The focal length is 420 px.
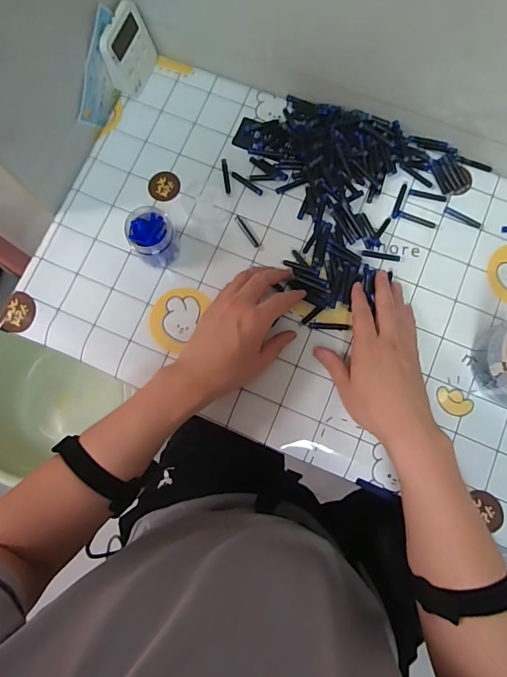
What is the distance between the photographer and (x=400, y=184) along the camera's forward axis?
0.52 m

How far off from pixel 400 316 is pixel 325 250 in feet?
0.39

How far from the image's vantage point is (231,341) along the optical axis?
0.41 m

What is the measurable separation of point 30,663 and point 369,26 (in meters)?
0.63

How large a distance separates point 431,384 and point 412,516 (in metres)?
0.16

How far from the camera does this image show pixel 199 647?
27.7cm

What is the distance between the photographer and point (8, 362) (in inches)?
43.95

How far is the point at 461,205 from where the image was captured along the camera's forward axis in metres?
0.52

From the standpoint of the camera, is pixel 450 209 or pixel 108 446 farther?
pixel 450 209

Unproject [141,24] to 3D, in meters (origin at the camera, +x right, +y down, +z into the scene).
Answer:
(-0.140, -0.392, 0.520)

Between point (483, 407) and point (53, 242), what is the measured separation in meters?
0.55

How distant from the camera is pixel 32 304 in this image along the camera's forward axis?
1.622ft

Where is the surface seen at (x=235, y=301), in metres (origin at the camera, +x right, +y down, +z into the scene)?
(-0.019, -0.038, 0.430)

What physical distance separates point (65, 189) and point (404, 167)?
42.6 centimetres

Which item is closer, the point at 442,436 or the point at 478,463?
the point at 442,436

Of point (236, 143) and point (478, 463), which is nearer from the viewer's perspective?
point (478, 463)

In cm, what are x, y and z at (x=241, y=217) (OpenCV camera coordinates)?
(-1.5, -15.0, 51.9)

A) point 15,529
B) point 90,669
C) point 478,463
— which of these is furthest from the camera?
point 478,463

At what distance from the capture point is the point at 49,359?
1.28m

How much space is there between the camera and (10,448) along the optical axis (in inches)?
42.92

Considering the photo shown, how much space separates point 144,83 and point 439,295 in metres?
0.47

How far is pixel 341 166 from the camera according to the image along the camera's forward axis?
0.52 m

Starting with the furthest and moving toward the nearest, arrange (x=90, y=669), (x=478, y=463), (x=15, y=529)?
1. (x=478, y=463)
2. (x=15, y=529)
3. (x=90, y=669)
